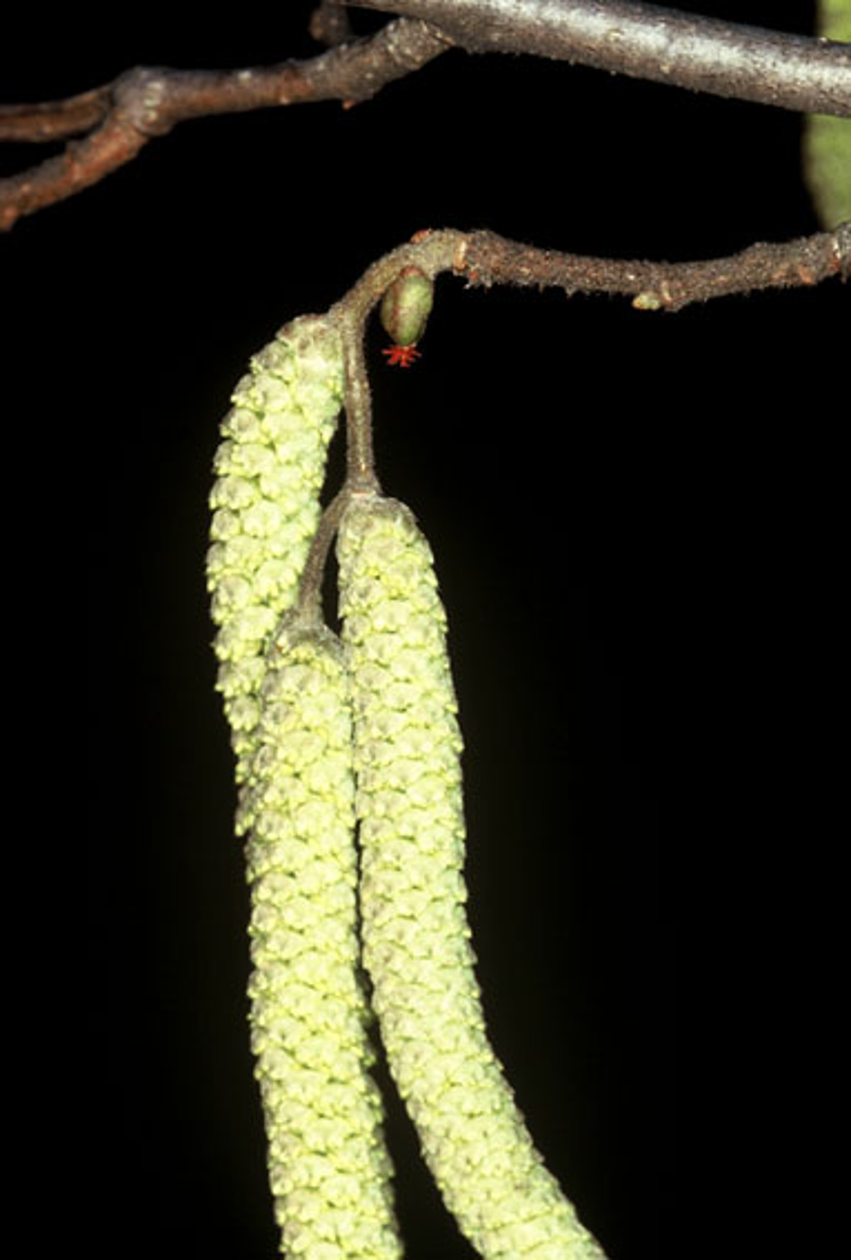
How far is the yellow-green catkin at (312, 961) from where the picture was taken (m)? The yellow-green catkin at (312, 961) sits about 0.167 meters away.
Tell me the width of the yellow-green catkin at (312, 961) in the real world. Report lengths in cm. 0.6 centimeters or so.
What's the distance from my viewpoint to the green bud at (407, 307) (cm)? Roughly 17.2 centimeters from the viewpoint.
